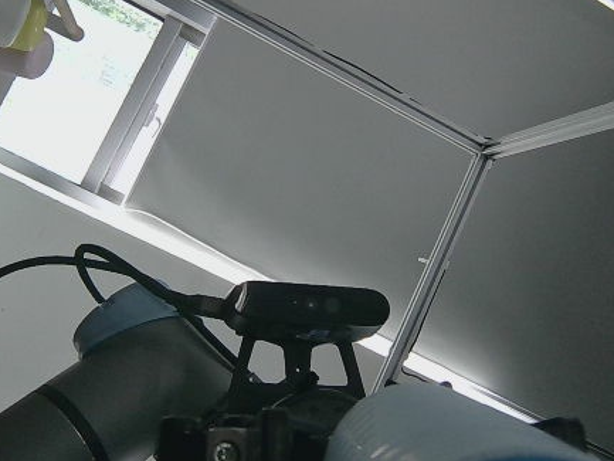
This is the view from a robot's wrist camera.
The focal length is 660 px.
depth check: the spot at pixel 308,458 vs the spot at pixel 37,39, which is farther the spot at pixel 37,39
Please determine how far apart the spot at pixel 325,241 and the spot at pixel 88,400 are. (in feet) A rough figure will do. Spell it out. seven feet
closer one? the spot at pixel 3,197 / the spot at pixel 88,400 the spot at pixel 88,400
